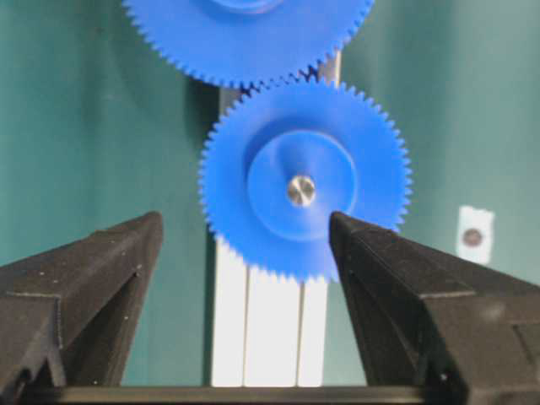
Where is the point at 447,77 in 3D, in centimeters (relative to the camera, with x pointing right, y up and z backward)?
(10.1, 6.6, -29.0)

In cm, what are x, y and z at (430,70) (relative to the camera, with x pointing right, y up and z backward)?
(9.2, 6.9, -28.9)

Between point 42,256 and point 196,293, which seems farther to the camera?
point 196,293

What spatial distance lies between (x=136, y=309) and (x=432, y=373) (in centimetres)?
8.4

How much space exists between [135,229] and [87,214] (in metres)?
0.177

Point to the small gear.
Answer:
(304, 178)

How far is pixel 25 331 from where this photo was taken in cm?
9.0

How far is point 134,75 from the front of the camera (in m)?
0.290

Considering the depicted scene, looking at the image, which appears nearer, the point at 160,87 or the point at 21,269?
the point at 21,269

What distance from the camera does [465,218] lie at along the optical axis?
0.296 meters

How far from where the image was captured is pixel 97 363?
0.413ft

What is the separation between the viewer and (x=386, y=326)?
0.130 m

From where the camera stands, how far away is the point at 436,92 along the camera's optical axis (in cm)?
29.2

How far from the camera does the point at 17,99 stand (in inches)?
10.61

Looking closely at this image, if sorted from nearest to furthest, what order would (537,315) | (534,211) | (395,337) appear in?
1. (537,315)
2. (395,337)
3. (534,211)

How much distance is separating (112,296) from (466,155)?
22.6cm

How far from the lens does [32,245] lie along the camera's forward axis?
28.7 cm
